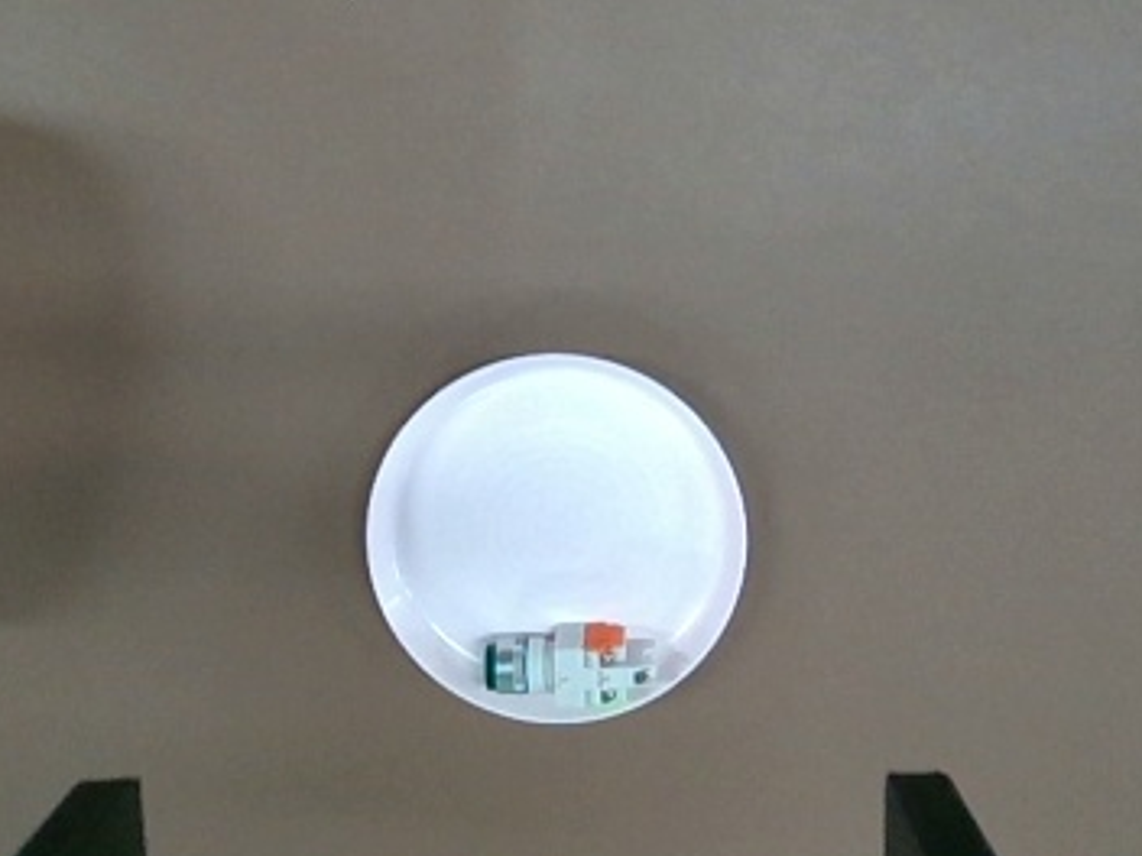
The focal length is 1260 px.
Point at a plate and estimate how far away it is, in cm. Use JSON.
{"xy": [549, 494], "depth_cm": 61.6}
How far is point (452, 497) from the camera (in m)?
0.618
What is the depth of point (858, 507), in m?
0.619
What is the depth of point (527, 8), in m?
0.597
